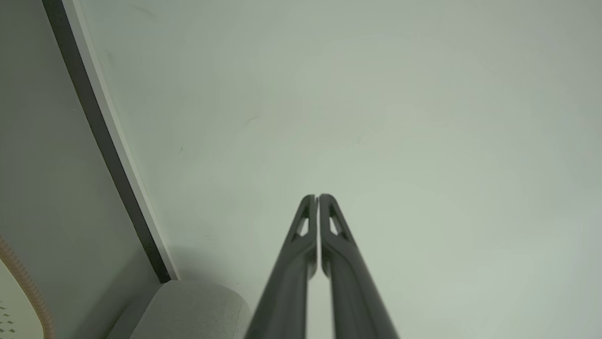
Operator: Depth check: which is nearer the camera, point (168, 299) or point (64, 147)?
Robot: Point (64, 147).
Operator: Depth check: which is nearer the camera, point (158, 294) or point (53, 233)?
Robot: Point (53, 233).
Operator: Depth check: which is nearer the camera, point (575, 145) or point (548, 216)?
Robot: Point (575, 145).
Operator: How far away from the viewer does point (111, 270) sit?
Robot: Around 63.2 cm.
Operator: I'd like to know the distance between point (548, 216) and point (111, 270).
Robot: Around 117.3 cm.
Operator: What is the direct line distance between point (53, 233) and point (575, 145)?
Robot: Around 115.4 cm.
